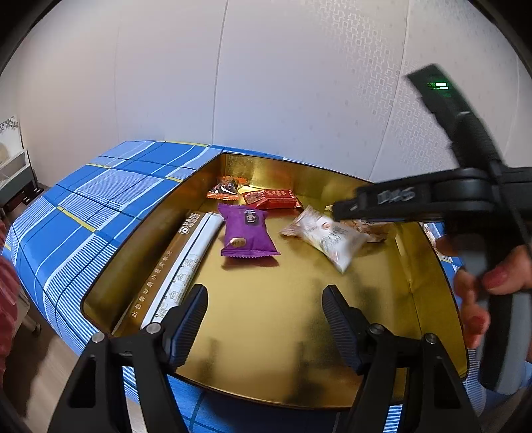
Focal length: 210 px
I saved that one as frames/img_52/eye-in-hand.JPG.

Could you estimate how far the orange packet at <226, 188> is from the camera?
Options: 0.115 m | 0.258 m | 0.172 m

0.258 m

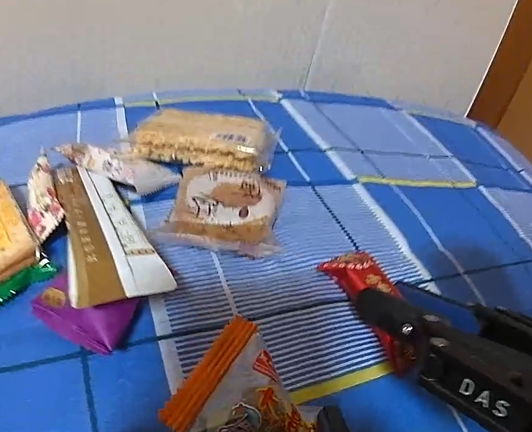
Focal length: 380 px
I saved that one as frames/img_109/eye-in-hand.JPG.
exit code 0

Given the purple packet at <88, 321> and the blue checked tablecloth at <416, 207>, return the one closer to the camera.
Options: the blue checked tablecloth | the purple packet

the purple packet

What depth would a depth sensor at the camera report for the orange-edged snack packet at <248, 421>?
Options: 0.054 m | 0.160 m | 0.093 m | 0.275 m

0.093 m

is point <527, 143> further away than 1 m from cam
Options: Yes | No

No

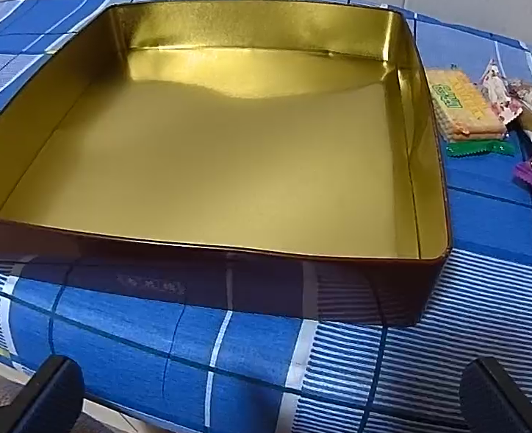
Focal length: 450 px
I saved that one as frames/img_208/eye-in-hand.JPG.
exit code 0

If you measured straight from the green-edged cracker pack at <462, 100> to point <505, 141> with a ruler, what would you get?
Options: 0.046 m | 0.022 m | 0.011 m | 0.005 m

0.046 m

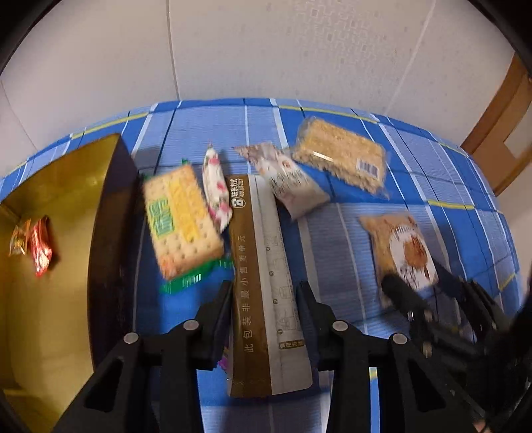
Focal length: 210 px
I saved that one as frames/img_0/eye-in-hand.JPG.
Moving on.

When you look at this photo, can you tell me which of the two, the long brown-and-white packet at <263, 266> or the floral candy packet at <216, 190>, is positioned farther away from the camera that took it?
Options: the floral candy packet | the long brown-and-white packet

the floral candy packet

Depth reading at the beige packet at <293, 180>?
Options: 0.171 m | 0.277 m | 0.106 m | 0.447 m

0.171 m

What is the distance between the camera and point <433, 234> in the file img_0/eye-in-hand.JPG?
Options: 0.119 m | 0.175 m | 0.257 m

0.175 m

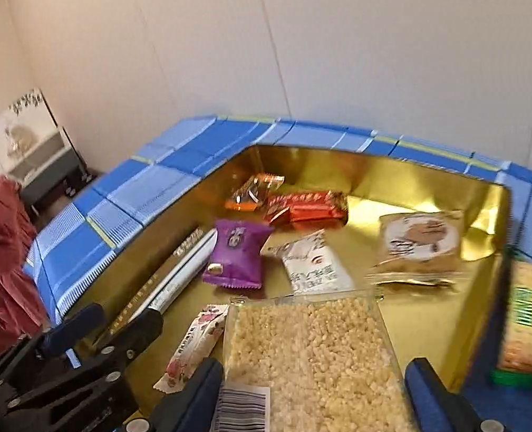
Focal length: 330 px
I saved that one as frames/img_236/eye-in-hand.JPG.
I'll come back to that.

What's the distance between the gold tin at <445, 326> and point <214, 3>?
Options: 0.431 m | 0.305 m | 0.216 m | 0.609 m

0.609 m

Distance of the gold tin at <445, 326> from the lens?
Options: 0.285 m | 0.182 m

0.182 m

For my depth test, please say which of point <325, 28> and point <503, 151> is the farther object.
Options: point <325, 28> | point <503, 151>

point <325, 28>

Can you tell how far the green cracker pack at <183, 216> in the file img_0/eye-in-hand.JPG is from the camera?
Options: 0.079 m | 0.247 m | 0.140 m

0.140 m

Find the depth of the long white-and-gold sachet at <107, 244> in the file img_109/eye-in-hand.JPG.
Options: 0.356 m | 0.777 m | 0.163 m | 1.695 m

0.163 m

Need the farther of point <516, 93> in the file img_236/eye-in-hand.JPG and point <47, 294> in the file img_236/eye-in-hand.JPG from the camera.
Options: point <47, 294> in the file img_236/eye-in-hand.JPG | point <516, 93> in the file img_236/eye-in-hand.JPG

point <47, 294> in the file img_236/eye-in-hand.JPG

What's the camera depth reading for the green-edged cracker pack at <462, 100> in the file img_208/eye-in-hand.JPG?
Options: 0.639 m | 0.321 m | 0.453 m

0.321 m

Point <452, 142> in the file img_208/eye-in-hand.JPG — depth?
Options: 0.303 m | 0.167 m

0.303 m

